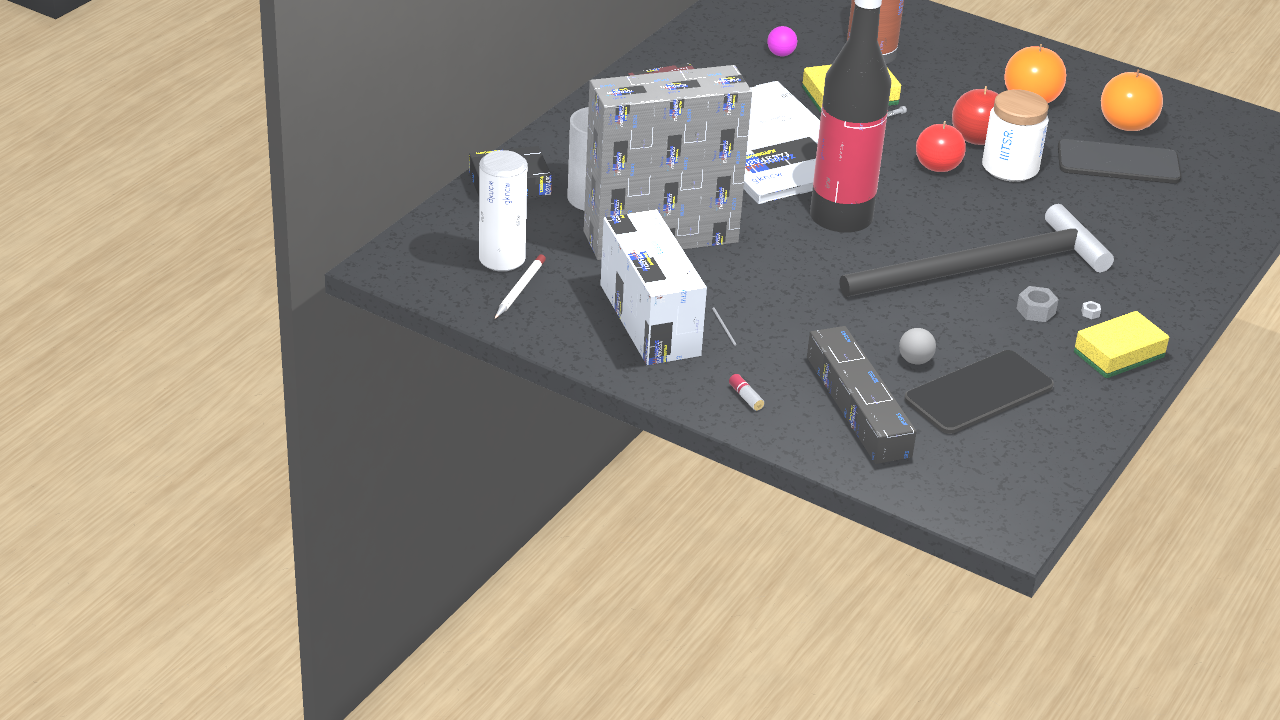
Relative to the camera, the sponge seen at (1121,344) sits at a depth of 2.39 m.
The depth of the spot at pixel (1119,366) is 2.39 m.
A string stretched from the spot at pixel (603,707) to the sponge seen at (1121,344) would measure 1.00 m.
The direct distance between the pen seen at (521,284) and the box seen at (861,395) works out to 0.42 m.
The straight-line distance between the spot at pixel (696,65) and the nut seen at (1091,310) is 0.69 m.
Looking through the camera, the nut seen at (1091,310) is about 2.47 m away.
